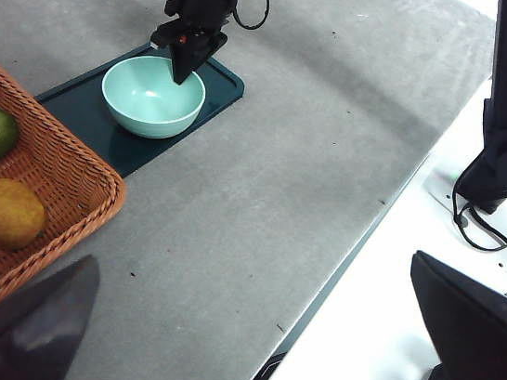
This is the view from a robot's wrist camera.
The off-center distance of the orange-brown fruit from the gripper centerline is 9.0 inches to the left.
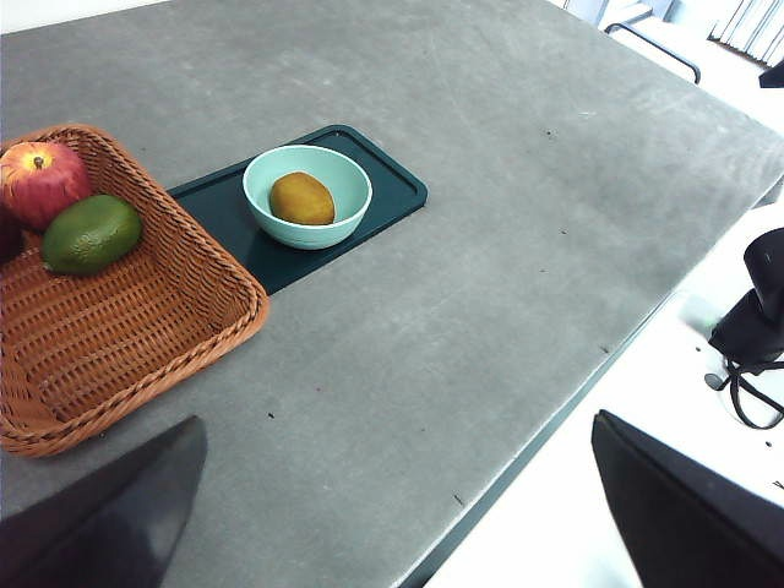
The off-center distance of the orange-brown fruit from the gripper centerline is 3.8 inches to the left.
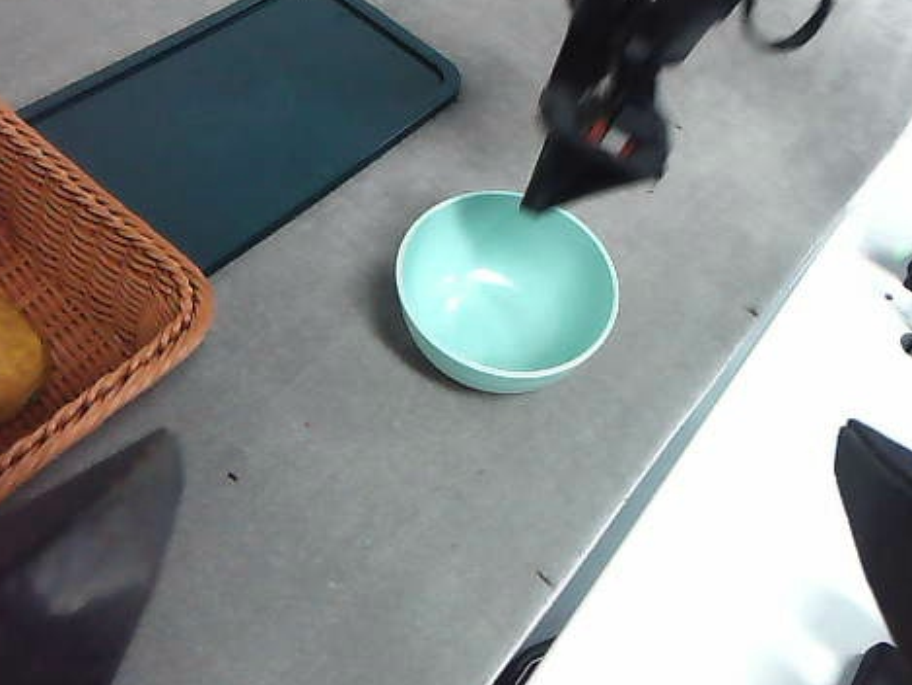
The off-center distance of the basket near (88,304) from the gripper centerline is 8.6 inches to the left.
